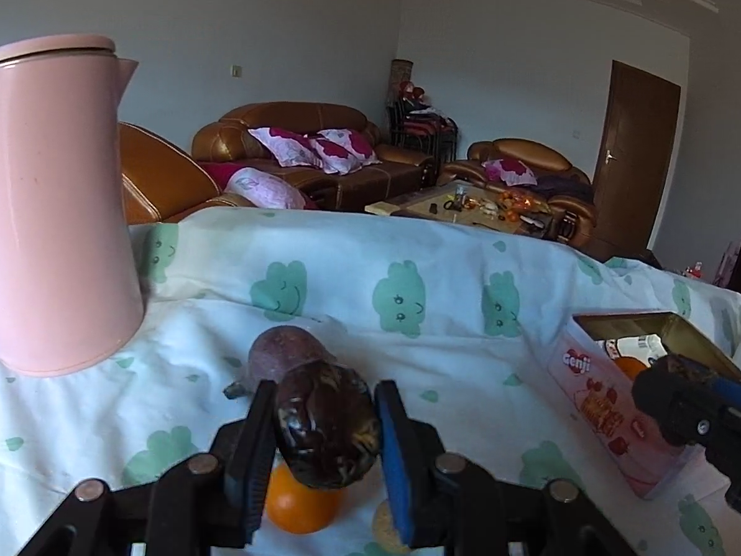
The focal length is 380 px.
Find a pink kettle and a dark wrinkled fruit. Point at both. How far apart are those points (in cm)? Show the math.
Pink kettle: at (24, 115), depth: about 14.0 cm
Dark wrinkled fruit: at (328, 430), depth: about 9.3 cm
Gap in the image plane: about 21.0 cm
Depth gap = 14.0 - 9.3 = 4.7 cm
Distance = sqrt(gap in the image plane^2 + depth gap^2) = sqrt(21.0^2 + 4.7^2) = 21.5 cm
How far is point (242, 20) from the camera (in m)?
2.23
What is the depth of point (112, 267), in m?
0.23
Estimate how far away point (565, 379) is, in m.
0.24
